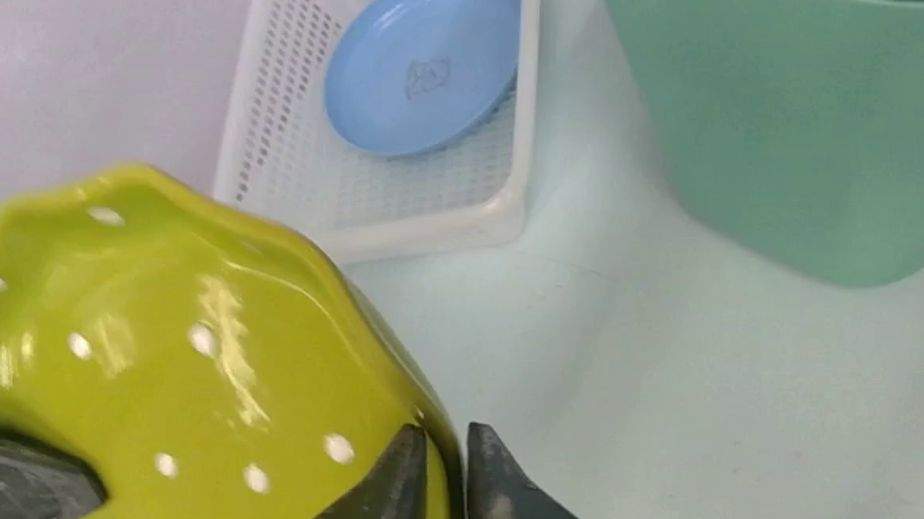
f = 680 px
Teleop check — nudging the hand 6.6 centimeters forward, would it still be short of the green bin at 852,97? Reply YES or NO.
YES
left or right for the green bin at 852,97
Right
